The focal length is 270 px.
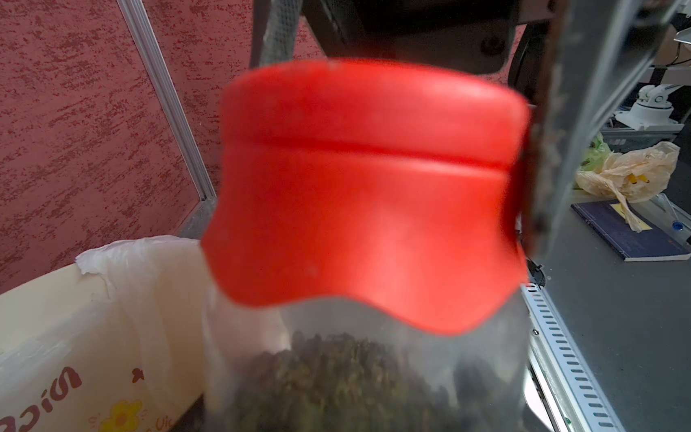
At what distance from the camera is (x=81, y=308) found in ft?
0.791

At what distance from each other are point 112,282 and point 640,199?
106.6 cm

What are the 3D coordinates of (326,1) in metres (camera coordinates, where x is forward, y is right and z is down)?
(0.095, -0.007, -0.071)

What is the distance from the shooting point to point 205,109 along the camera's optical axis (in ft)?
2.442

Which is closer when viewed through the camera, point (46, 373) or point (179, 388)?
point (46, 373)

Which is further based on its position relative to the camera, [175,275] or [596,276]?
[596,276]

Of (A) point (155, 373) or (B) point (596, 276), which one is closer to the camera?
(A) point (155, 373)

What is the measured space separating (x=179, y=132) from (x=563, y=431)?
0.977 meters

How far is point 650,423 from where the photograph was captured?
0.367m

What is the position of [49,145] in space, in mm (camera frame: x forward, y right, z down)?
(466, -488, -110)

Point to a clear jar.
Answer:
(347, 388)

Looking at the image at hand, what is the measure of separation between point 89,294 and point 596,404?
0.626 metres

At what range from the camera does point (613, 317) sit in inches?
18.93

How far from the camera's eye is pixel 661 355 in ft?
1.404

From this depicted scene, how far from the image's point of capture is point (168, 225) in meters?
0.737

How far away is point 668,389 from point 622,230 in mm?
359

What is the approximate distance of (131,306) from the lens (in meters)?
0.254

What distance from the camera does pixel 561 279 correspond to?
0.550 m
